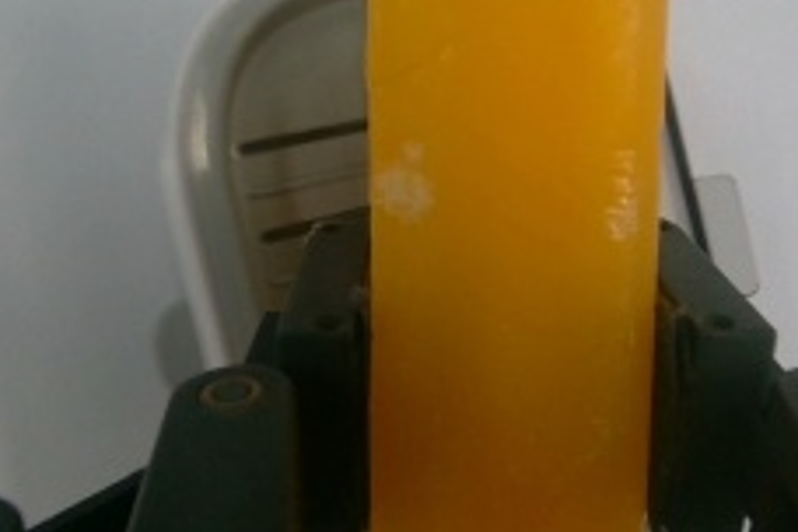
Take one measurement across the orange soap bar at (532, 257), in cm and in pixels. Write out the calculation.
Real size: about 2.8 cm
Edges: (372, 257), (656, 257)
Apparent size = 656 - 372 = 284 px
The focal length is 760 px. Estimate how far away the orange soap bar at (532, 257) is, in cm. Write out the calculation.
Depth = focal length * real size / apparent size = 760 * 2.8 / 284 = 7.5 cm
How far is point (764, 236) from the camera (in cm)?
19.1
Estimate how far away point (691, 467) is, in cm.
7.7
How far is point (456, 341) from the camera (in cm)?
7.5
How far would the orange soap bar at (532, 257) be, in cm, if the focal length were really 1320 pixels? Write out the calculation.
Depth = focal length * real size / apparent size = 1320 * 2.8 / 284 = 13.0 cm
